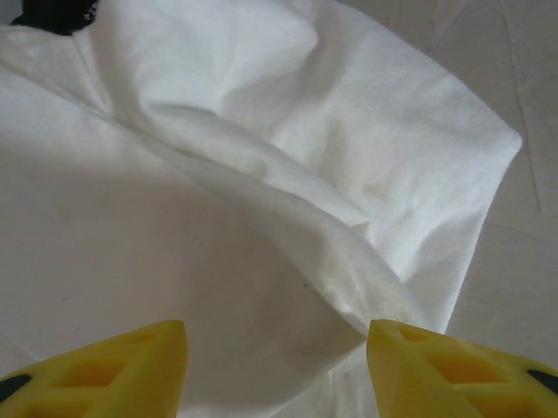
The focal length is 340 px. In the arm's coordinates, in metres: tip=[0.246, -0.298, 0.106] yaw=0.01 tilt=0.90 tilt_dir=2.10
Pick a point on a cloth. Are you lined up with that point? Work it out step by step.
Cloth: at (262, 173)
Where the gripper would land if it went straight down: (300, 336)
Gap right in the picture ≈ -0.004 m
Gap up in the picture ≈ 0.050 m
Picture right, in the arm's axes = (cos(yaw), sin(yaw)) = (cos(0.01), sin(0.01)) = (1.000, 0.010)
Picture up, in the arm's axes = (-sin(yaw), cos(yaw)) = (-0.010, 1.000)
Move = gap right · picture right + gap up · picture up = -0.004 · (1.000, 0.010) + 0.050 · (-0.010, 1.000) = (-0.005, 0.050) m
Goal = tip + move = (0.246, -0.298) + (-0.005, 0.050) = (0.241, -0.248) m
Length of the move = √((-0.005)² + 0.050²) = 0.050 m
Lined up (within 0.02 m)? 0.050 ≥ 0.02, so no
